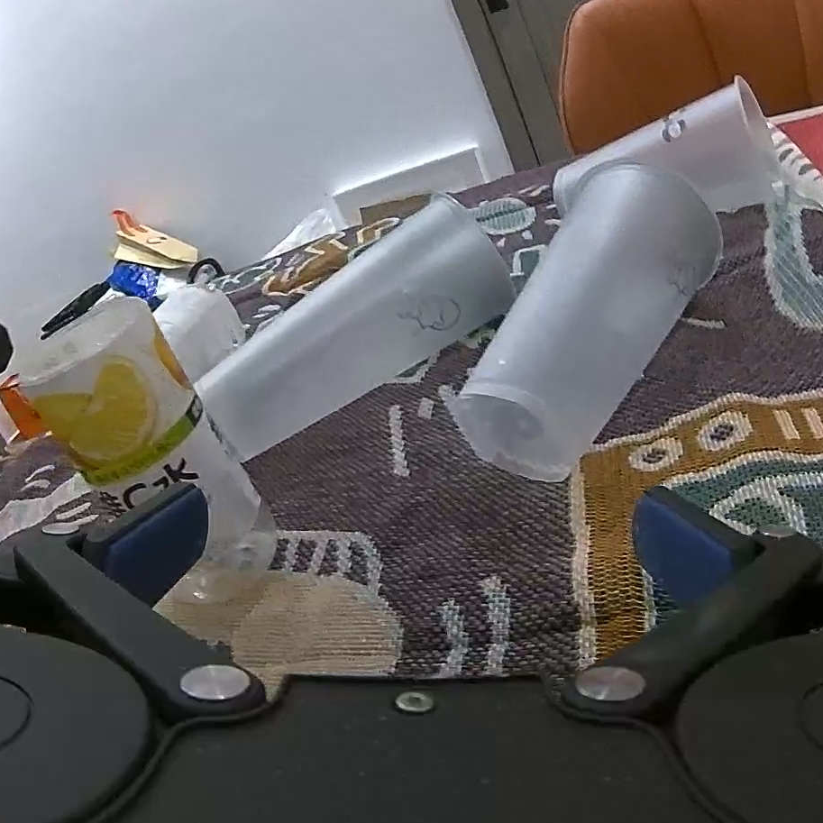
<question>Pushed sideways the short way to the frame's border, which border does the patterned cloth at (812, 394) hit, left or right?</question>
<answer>Right</answer>
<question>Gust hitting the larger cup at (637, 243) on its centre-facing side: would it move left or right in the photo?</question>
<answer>Right</answer>
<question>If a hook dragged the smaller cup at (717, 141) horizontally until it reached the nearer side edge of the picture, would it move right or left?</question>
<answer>Right</answer>
